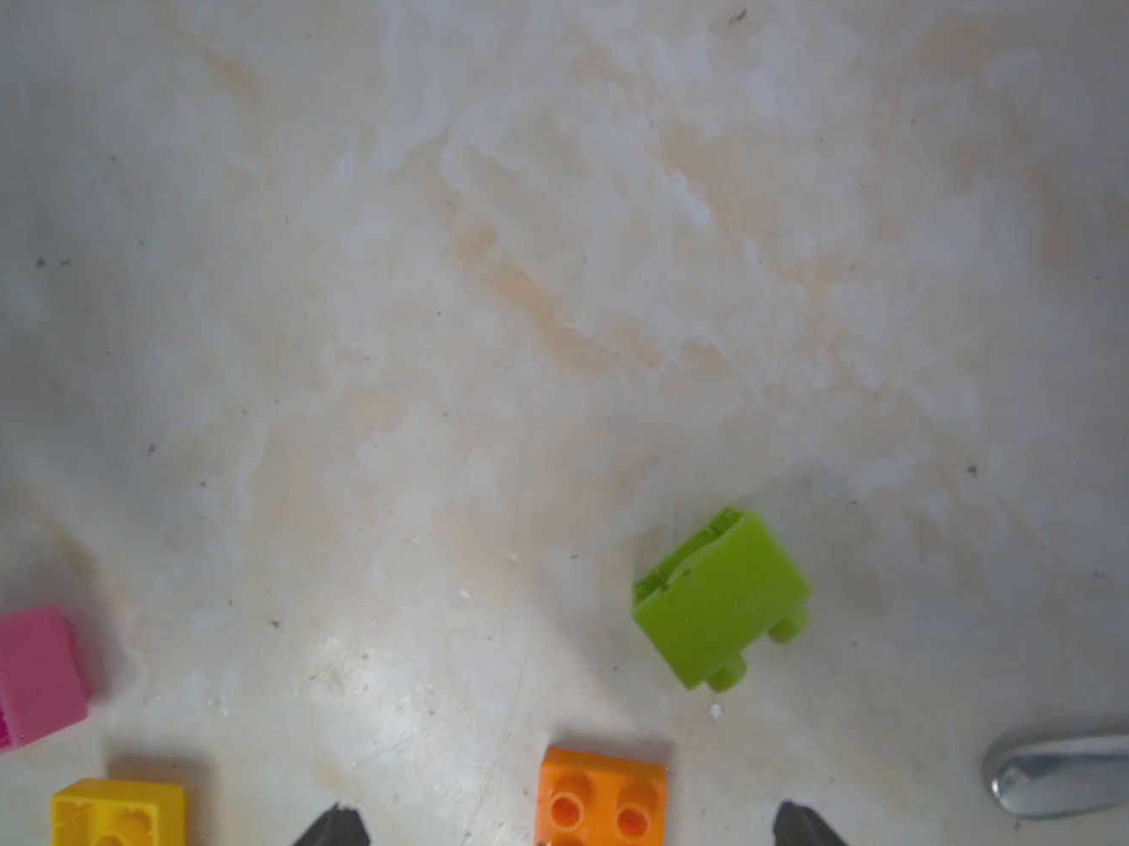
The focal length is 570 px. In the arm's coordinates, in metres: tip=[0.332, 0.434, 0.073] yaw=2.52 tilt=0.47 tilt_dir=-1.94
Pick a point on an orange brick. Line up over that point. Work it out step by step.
Orange brick: pixel (602, 798)
Going straight down, the gripper lands at: (600, 699)
Error right in the image ~ 0.002 m
Error up in the image ~ -0.021 m
Image right, in the arm's axes = (cos(yaw), sin(yaw)) = (cos(2.52), sin(2.52)) = (-0.813, 0.582)
Image up, in the arm's axes = (-sin(yaw), cos(yaw)) = (-0.582, -0.813)
Move = error right * image right + error up * image up = 0.002 * (-0.813, 0.582) + (-0.021) * (-0.582, -0.813) = (0.011, 0.018) m
New position = tip + move = (0.332, 0.434) + (0.011, 0.018) = (0.343, 0.452) m
Distance to move = sqrt(0.011**2 + 0.018**2) = 0.021 m
Lined up already (within 0.02 m)? 0.021 >= 0.02, so no
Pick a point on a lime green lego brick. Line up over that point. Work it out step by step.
Lime green lego brick: pixel (727, 589)
Going straight down, the gripper lands at: (600, 699)
Error right in the image ~ 0.028 m
Error up in the image ~ 0.032 m
Image right, in the arm's axes = (cos(yaw), sin(yaw)) = (cos(2.52), sin(2.52)) = (-0.813, 0.582)
Image up, in the arm's axes = (-sin(yaw), cos(yaw)) = (-0.582, -0.813)
Move = error right * image right + error up * image up = 0.028 * (-0.813, 0.582) + 0.032 * (-0.582, -0.813) = (-0.041, -0.010) m
New position = tip + move = (0.332, 0.434) + (-0.041, -0.010) = (0.291, 0.424) m
Distance to move = sqrt((-0.041)**2 + (-0.010)**2) = 0.042 m
Lined up already (within 0.02 m)? 0.042 >= 0.02, so no
